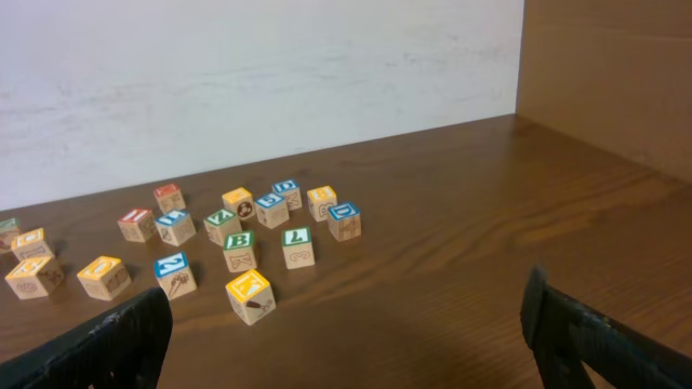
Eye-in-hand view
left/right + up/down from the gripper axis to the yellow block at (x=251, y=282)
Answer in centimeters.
8.2 to the left / 13.0 down
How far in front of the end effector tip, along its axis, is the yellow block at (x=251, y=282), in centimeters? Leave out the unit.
17.7
